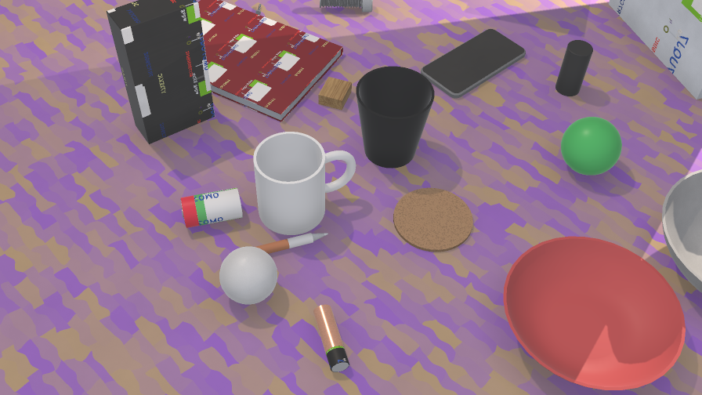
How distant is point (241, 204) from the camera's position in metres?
0.856

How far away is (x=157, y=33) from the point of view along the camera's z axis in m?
0.813

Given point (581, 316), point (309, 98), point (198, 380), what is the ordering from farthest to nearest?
point (309, 98)
point (581, 316)
point (198, 380)

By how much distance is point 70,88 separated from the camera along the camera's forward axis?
97.0 centimetres

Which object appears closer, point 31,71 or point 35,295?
point 35,295

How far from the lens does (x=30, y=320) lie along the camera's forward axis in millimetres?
754

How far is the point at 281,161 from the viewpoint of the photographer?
84.2 centimetres

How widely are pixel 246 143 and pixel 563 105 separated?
15.74 inches

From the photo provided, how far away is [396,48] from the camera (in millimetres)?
1040

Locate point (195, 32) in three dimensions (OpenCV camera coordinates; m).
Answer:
(-0.169, -0.179, 0.842)

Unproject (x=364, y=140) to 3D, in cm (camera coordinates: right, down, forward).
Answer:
(1.6, -6.5, 88.6)

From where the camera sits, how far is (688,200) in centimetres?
83.4

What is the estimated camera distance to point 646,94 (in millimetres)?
993

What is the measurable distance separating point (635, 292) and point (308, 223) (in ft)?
1.117

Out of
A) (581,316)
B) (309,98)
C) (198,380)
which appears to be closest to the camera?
(198,380)

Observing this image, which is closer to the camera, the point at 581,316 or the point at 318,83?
the point at 581,316

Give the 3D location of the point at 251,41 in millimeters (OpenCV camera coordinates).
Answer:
(-132, -205, 1019)

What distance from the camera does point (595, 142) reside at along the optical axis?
85.0 cm

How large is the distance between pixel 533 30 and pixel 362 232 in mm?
432

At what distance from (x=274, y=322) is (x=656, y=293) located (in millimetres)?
377

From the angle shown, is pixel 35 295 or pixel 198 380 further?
pixel 35 295

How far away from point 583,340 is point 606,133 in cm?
23.9

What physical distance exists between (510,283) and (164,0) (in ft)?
1.516
